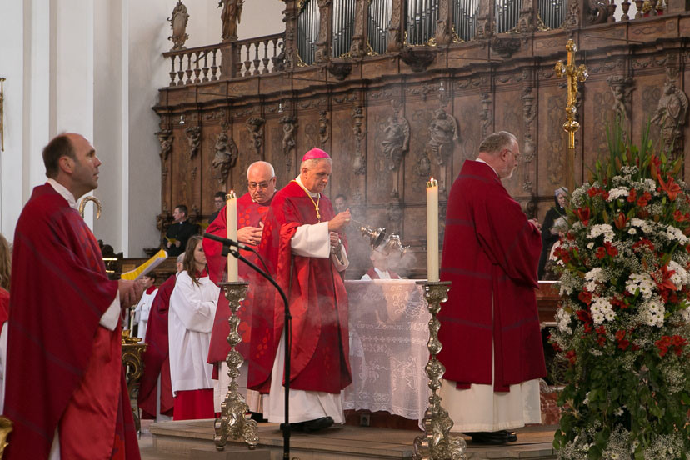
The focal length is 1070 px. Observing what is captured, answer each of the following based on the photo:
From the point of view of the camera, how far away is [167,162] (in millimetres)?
17416

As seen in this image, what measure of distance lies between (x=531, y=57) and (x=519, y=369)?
771 centimetres

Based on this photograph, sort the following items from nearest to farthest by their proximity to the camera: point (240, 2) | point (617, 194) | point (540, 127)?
1. point (617, 194)
2. point (540, 127)
3. point (240, 2)

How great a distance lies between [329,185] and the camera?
1534 centimetres

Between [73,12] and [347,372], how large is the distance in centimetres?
1168

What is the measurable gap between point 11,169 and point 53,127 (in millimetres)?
990

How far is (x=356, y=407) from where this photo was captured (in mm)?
6924

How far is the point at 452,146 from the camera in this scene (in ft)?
45.5

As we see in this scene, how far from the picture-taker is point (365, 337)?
6.90 m

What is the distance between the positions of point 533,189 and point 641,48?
2066mm

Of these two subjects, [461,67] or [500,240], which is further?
[461,67]

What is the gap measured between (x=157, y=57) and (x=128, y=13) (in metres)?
0.86

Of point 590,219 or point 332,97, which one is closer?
point 590,219

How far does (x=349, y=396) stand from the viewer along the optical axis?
274 inches

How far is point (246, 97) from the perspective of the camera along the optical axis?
16314 millimetres

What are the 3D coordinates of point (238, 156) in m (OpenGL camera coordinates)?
(-1.64, 1.13, -16.50)

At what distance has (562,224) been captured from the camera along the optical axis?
538 cm

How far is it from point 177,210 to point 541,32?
19.5 ft

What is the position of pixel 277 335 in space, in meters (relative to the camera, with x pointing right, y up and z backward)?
(-0.42, -0.65, -6.66)

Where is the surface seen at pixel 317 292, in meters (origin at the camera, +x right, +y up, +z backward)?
(-0.17, -0.39, -6.59)

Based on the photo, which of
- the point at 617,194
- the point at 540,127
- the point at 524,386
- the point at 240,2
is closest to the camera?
the point at 617,194

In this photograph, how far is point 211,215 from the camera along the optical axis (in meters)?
16.6

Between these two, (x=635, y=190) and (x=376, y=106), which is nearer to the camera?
(x=635, y=190)
